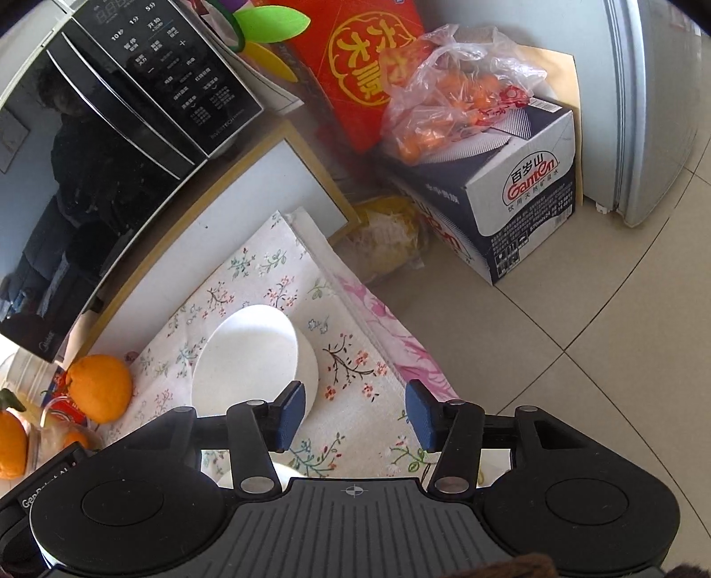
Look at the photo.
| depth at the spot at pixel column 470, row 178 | 37.2 cm |
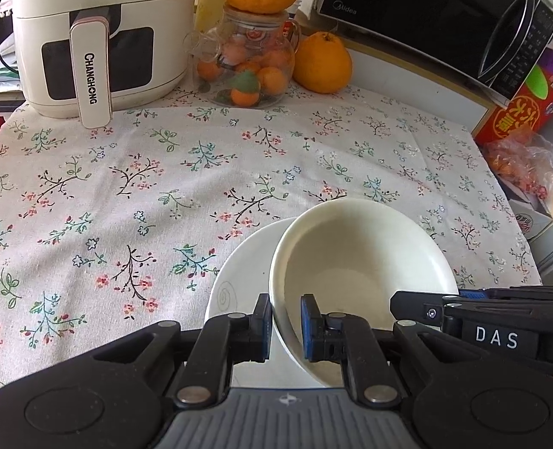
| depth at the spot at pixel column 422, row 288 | 17.9 cm |
